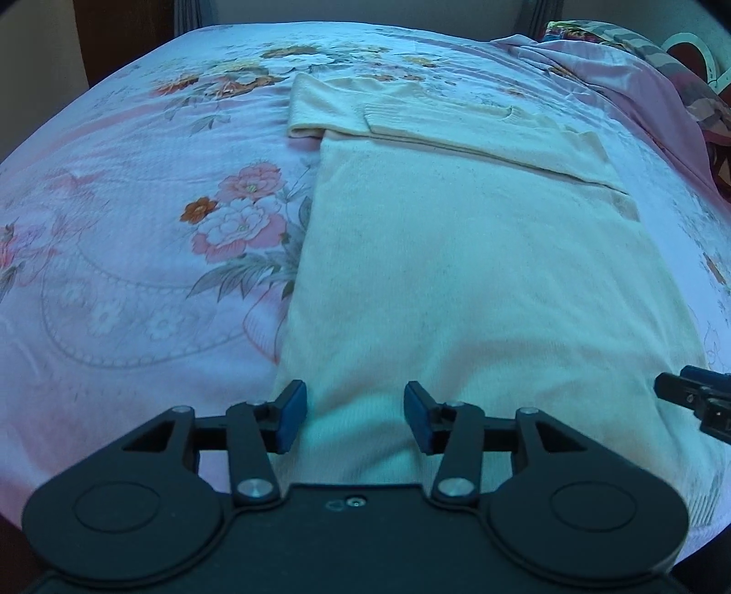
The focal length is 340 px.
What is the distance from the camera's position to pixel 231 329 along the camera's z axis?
18.0cm

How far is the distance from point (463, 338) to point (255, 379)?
11.5 centimetres

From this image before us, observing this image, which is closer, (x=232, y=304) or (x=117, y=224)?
(x=232, y=304)

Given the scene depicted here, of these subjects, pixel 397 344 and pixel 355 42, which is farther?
pixel 355 42

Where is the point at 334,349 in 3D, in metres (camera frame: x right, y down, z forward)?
(-0.011, 0.021, 0.175)

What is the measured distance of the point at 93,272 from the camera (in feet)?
0.650

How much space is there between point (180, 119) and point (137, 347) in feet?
1.127

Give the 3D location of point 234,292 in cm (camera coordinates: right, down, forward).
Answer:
(-7.3, -1.0, 19.4)

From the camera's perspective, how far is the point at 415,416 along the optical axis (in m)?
0.124

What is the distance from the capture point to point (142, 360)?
0.533 ft

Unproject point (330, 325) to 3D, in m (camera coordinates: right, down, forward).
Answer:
(-0.014, 0.008, 0.184)

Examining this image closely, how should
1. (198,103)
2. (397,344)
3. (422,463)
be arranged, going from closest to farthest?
1. (422,463)
2. (397,344)
3. (198,103)

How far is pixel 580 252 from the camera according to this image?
0.802ft

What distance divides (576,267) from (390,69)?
0.476 m

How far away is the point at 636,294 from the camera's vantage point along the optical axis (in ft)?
0.735

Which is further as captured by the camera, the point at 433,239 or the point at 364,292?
the point at 433,239

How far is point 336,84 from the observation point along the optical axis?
1.281 feet

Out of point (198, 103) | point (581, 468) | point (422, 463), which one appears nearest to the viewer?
point (581, 468)

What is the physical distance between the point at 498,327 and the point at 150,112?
0.525 m

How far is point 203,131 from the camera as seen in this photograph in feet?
1.067

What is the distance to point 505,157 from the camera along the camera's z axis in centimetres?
31.4

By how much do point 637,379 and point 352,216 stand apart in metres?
0.240

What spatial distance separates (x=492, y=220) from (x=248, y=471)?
9.88 inches
